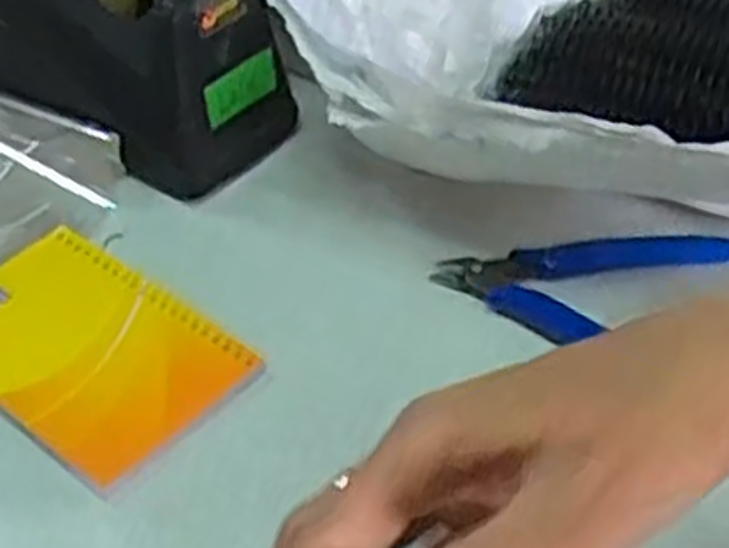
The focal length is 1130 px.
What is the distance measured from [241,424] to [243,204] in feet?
0.428

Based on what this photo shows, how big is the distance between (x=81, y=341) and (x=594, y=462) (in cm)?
27.1

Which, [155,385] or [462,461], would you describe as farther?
[155,385]

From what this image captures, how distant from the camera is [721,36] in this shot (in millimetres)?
562

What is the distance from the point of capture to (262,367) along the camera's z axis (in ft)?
1.447

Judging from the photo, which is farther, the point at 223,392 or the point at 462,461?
the point at 223,392

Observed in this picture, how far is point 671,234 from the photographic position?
480 millimetres

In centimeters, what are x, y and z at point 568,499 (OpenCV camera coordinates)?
(4.5, 5.0, 25.0)

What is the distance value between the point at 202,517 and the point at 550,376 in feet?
0.573

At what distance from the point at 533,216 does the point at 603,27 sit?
0.134 meters

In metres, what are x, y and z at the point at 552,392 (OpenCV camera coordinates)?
(0.045, 0.028, 0.269)

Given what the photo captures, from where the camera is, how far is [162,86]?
0.504 metres

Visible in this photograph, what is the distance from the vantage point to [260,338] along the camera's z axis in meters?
0.472

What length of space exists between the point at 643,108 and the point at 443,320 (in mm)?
159

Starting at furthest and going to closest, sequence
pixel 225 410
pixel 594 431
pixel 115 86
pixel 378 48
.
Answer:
pixel 115 86, pixel 378 48, pixel 225 410, pixel 594 431

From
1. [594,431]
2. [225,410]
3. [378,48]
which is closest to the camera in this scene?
[594,431]

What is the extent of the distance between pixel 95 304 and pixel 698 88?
29.4 centimetres

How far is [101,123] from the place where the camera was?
0.539m

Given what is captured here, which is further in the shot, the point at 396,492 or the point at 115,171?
the point at 115,171

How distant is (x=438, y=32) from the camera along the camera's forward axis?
0.535m

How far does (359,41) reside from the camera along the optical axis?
48.1cm

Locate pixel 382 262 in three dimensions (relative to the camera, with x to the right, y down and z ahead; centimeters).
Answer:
(0.8, -0.5, 49.3)

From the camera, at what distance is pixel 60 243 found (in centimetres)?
50.4
